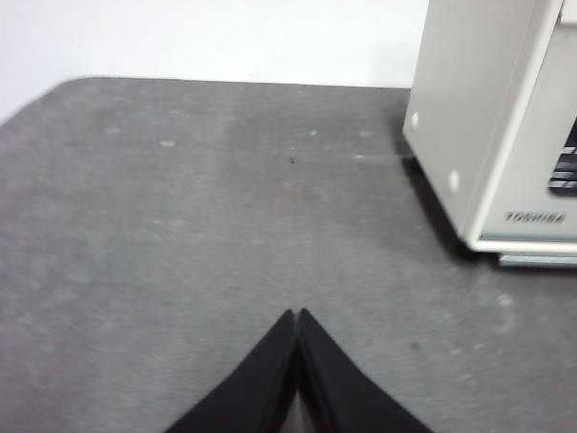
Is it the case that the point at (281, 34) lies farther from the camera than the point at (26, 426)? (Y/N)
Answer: Y.
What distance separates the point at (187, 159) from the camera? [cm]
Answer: About 46.3 cm.
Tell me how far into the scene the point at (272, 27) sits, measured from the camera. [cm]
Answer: About 64.6 cm.
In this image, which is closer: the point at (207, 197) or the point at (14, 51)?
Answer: The point at (207, 197).
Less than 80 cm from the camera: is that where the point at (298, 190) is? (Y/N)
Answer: Y.
